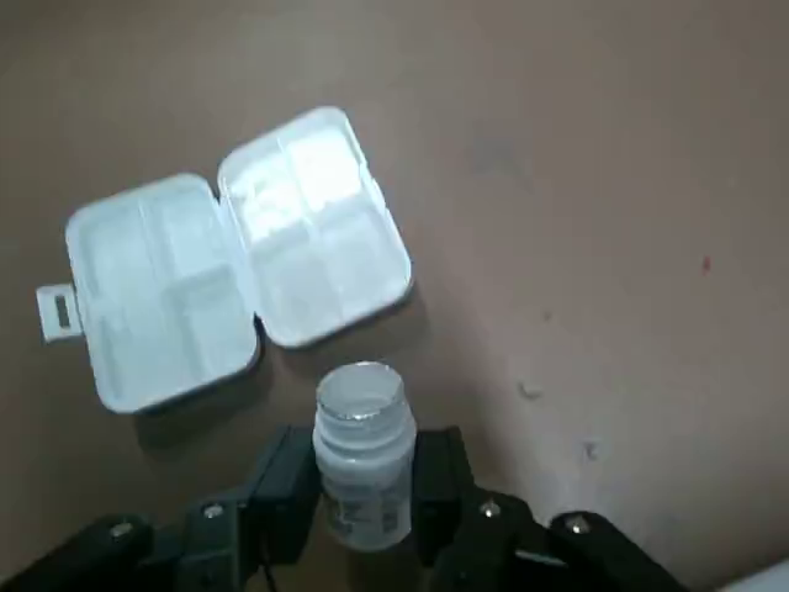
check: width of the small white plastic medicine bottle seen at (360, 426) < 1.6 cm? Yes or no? No.
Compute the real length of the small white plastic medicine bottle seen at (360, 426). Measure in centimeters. 5.9 cm.
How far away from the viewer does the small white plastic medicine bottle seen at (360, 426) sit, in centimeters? 12.1 cm.
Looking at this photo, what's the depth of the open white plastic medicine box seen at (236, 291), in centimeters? 23.0 cm.
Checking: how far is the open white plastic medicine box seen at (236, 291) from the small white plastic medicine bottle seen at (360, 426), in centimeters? 13.4 cm.
